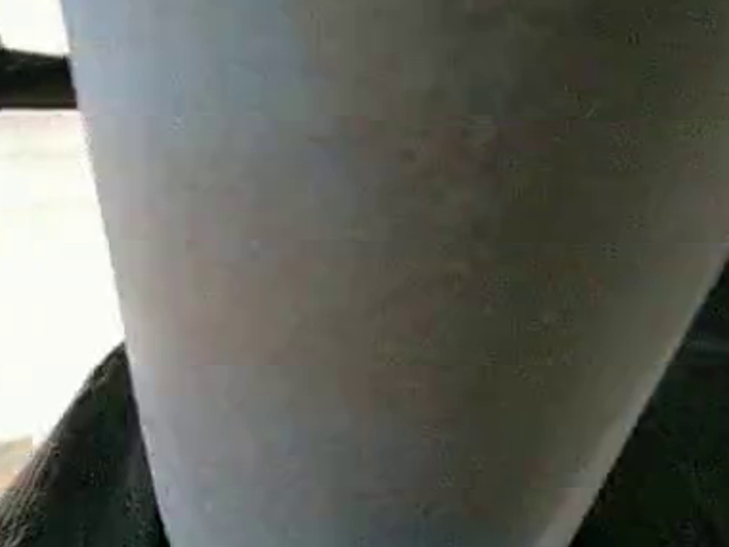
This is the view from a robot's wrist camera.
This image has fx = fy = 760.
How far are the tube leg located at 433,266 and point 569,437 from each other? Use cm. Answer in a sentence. My estimate is 2.1 cm.
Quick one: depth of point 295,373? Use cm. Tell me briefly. 5.3 cm or so.
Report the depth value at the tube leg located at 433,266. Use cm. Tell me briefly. 4.7 cm from the camera.
